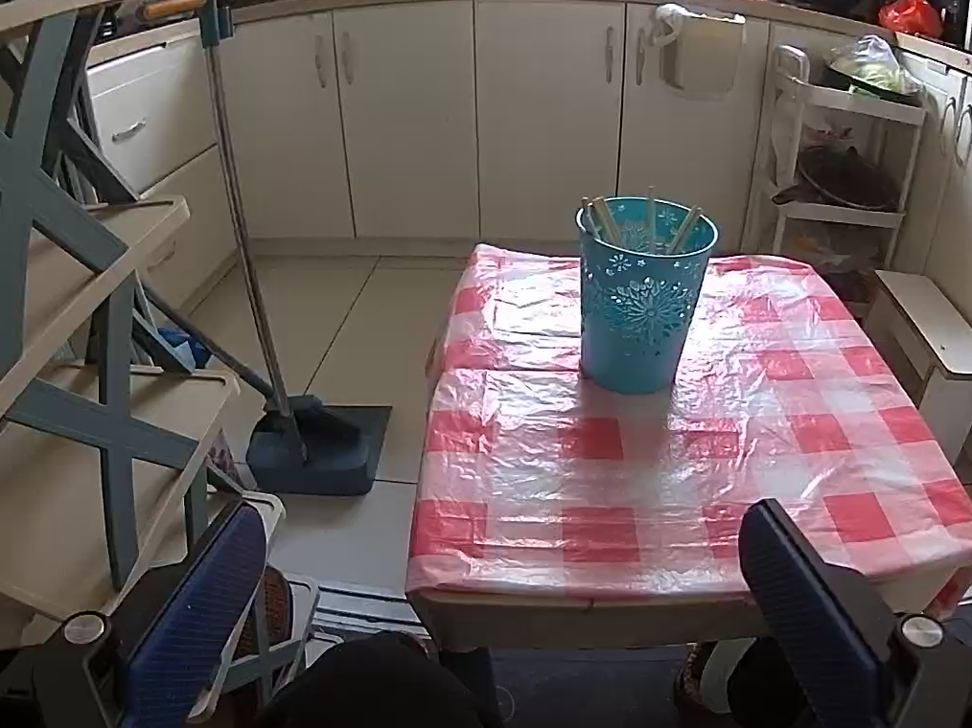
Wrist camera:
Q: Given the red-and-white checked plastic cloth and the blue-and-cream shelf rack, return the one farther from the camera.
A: the red-and-white checked plastic cloth
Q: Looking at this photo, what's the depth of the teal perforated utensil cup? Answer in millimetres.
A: about 496 millimetres
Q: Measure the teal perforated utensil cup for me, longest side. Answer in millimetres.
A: about 196 millimetres
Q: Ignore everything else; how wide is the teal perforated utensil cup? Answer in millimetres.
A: about 109 millimetres
